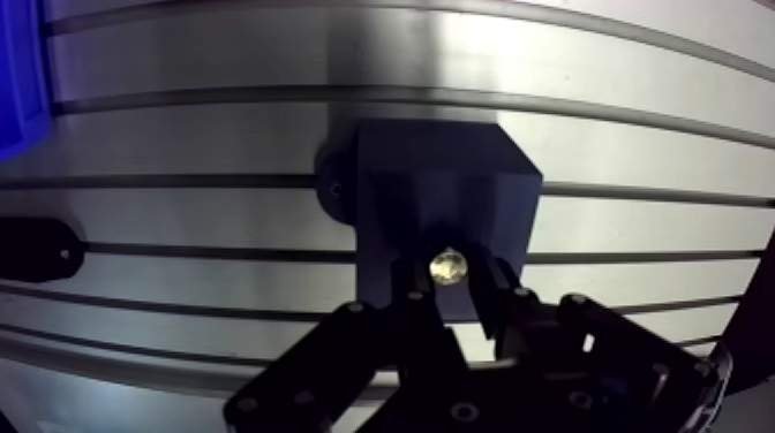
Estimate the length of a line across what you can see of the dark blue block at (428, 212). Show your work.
True size ≈ 7.4 cm
Endpoints: (357, 212), (534, 214)
Size in the image = sqrt((534 - 357)^2 + (214 - 212)^2) = 177 px
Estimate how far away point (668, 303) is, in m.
0.305
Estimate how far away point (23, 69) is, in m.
0.176
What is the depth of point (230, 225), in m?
0.257
